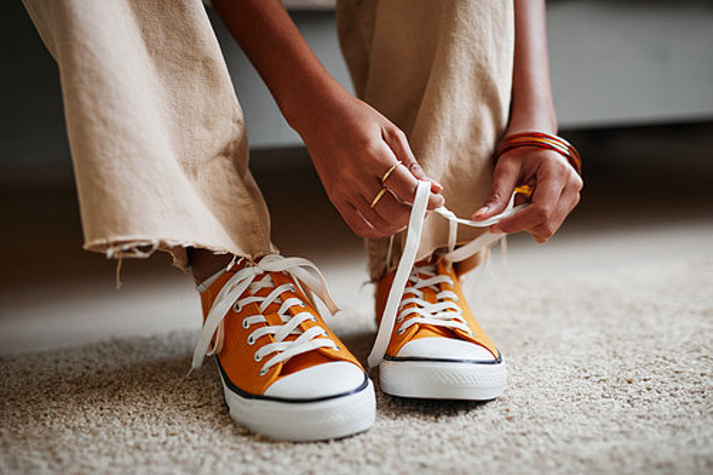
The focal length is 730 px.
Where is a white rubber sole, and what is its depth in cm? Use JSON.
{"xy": [305, 415], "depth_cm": 52.7}
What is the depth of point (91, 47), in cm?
53.5
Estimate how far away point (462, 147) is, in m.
0.68
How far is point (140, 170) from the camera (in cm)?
53.4
